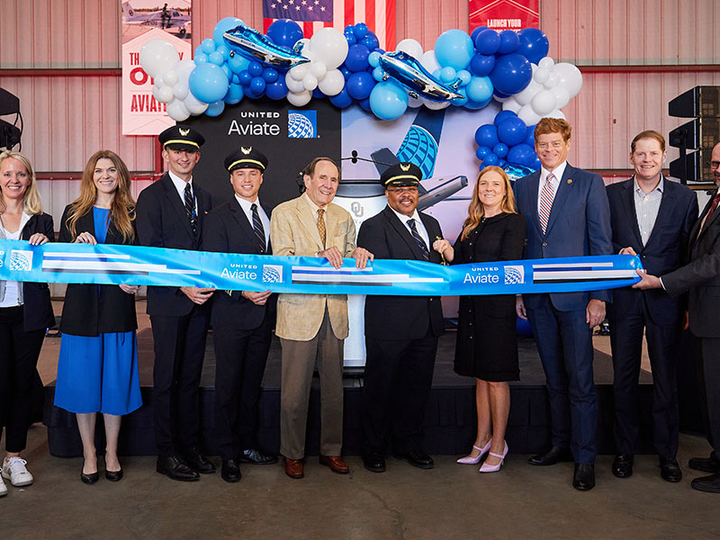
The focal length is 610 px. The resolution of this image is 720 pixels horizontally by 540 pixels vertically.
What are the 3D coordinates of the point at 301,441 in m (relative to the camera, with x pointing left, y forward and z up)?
(0.29, 3.06, -0.85)

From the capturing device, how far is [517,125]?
208 inches

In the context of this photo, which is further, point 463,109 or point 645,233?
point 463,109

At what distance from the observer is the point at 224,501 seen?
9.07 feet

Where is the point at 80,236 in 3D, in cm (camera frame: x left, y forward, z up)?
(131, 289, 16)

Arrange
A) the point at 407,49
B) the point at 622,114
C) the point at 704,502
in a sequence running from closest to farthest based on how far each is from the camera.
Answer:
the point at 704,502 < the point at 407,49 < the point at 622,114

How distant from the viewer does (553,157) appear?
9.78ft

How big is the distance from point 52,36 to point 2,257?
10.7 m

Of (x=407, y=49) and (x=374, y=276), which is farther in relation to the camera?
(x=407, y=49)

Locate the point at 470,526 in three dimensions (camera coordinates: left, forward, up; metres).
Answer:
(-0.46, 2.53, -1.06)

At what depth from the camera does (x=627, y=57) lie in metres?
11.5

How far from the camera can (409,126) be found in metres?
5.76

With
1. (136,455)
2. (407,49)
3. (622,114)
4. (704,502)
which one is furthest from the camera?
(622,114)

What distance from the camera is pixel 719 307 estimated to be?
280 centimetres

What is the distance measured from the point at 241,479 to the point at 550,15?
35.9ft

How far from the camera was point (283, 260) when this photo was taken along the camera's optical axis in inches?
118

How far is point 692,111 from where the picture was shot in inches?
209

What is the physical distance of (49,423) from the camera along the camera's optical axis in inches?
129

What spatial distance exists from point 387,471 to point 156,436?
117 cm

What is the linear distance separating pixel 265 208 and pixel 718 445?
2.50 m

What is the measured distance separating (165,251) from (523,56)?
145 inches

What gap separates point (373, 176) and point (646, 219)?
3.33 m
